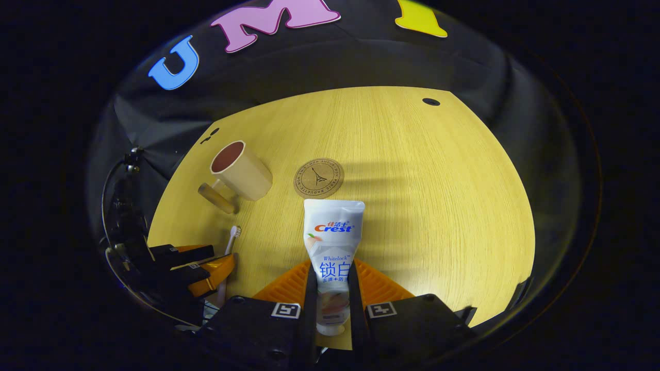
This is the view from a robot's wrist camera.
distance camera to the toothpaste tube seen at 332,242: 4.8 inches
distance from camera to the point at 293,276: 4.2 inches
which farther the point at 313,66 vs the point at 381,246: the point at 313,66
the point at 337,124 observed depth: 14.1 inches
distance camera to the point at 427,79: 14.2 inches
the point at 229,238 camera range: 9.6 inches
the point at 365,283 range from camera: 3.8 inches
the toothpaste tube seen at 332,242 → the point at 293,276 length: 1.7 inches
